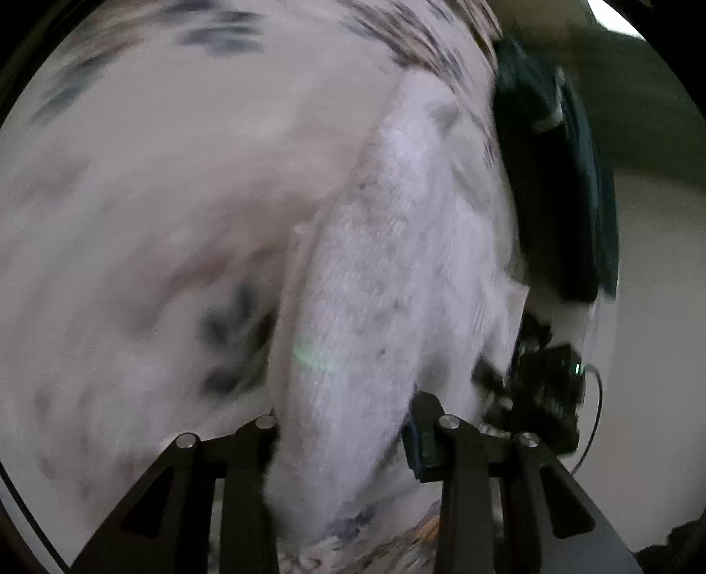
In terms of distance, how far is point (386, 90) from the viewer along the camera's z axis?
0.22 m

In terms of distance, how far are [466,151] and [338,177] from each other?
264mm

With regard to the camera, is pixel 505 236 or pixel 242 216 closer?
pixel 242 216

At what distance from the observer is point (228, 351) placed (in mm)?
163

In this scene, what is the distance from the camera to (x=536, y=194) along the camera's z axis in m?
0.52

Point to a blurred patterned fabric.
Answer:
(133,177)

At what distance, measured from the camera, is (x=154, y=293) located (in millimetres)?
122

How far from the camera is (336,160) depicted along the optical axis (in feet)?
0.65

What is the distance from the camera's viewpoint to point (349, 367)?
0.08 metres

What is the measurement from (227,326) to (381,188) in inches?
5.19

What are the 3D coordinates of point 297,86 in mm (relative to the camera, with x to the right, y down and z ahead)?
(-46, -162, 157)

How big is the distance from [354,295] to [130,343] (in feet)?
0.45

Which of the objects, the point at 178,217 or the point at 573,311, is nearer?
the point at 178,217

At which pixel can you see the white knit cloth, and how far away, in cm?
(380, 283), 8.1 cm

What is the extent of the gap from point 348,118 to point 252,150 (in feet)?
0.32

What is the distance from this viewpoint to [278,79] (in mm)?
144

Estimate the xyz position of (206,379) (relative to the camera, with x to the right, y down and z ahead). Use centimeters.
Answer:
(-10.0, 5.4, 15.3)

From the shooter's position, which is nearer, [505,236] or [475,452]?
[475,452]

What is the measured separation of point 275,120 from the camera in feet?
0.51
